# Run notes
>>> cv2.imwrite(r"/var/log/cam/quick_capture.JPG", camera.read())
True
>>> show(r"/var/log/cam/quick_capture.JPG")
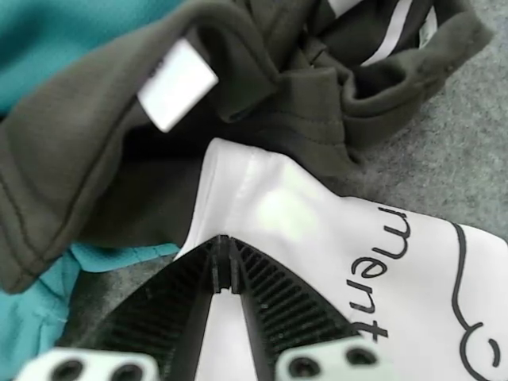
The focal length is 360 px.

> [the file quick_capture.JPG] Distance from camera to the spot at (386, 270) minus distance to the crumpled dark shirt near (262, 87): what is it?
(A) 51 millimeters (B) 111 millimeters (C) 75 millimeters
(A)
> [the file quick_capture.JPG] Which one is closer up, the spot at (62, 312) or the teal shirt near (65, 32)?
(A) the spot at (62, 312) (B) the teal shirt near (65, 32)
(B)
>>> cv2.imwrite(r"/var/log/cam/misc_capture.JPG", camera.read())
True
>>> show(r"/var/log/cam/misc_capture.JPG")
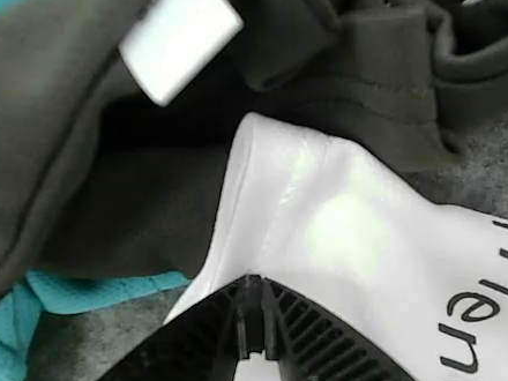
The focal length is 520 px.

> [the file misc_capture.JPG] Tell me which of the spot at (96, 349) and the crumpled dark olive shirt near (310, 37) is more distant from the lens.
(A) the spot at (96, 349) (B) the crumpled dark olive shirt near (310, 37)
(A)
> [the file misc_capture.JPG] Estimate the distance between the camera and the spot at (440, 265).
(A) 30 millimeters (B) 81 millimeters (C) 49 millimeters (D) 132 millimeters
(D)
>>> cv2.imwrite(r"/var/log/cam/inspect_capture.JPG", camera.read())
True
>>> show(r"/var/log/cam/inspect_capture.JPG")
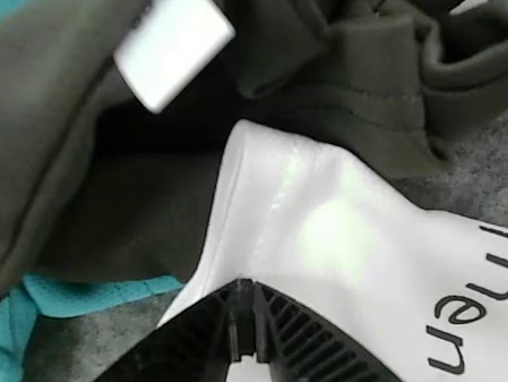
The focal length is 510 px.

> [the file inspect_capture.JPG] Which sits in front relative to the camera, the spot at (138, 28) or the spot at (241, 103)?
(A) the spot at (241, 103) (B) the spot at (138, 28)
(B)
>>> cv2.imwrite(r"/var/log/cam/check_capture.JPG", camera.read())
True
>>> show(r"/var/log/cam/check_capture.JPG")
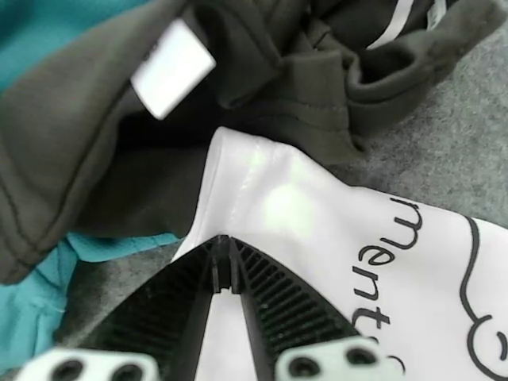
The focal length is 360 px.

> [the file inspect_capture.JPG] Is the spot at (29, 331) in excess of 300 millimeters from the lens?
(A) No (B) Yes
(A)
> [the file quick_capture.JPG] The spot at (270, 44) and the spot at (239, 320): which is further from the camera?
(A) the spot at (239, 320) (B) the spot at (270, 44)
(A)
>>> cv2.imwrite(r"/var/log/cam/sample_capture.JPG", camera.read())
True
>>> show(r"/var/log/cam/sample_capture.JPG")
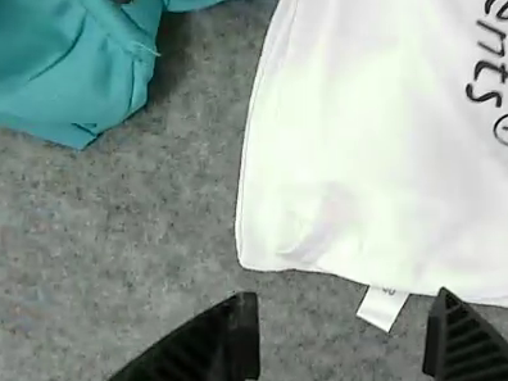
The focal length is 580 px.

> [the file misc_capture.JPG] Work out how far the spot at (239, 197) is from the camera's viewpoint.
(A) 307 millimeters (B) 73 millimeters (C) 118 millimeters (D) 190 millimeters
(C)
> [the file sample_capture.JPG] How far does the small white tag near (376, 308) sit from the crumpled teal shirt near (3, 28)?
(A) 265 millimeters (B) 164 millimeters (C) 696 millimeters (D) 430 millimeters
(B)
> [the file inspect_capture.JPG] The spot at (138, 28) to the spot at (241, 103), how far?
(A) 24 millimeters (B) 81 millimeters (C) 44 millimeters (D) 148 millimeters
(C)
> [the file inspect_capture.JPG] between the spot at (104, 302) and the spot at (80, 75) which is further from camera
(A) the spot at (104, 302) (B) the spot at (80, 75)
(A)
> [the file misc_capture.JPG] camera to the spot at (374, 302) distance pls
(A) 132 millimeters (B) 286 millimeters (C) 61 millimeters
(A)
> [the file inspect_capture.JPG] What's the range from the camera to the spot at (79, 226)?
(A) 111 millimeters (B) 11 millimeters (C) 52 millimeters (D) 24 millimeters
(A)
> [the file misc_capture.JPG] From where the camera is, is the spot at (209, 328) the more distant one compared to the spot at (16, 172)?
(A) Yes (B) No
(A)
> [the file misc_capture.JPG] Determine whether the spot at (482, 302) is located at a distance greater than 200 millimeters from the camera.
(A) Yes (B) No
(B)
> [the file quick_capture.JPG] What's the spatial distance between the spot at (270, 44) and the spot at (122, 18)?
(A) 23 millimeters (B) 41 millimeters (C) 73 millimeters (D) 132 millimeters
(B)
